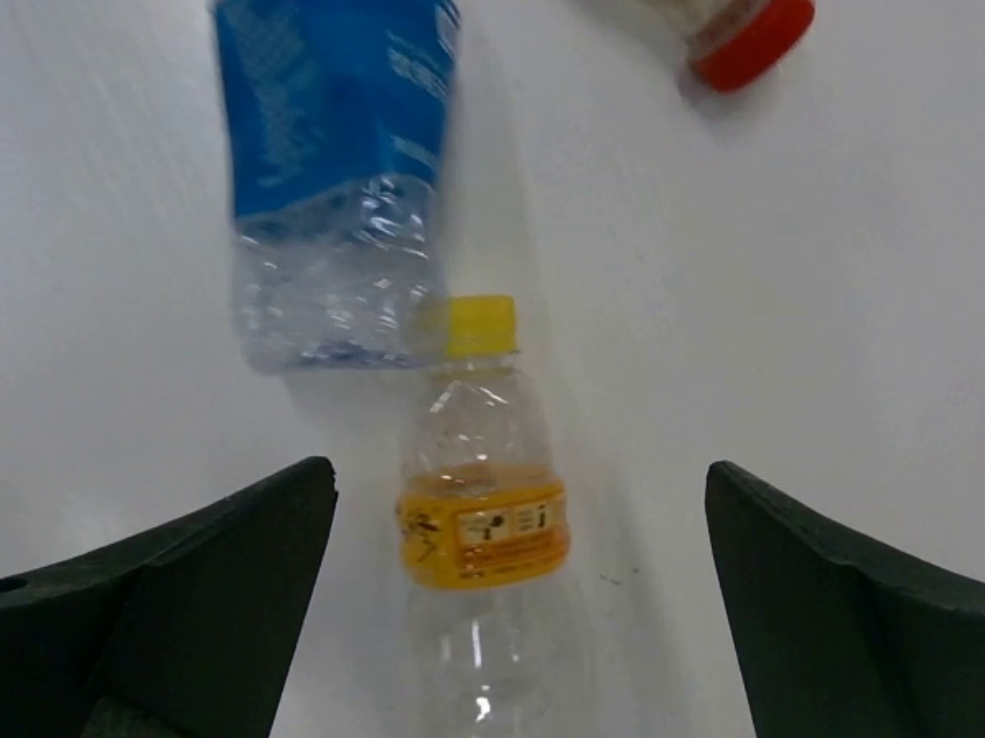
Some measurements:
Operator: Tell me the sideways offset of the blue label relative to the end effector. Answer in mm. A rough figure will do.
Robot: Left by 45 millimetres
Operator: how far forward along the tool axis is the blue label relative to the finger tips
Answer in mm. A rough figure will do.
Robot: 76 millimetres
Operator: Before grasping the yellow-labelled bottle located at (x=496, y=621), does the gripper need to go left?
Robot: Yes
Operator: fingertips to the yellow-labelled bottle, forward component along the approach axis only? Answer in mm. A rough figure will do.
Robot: 13 millimetres
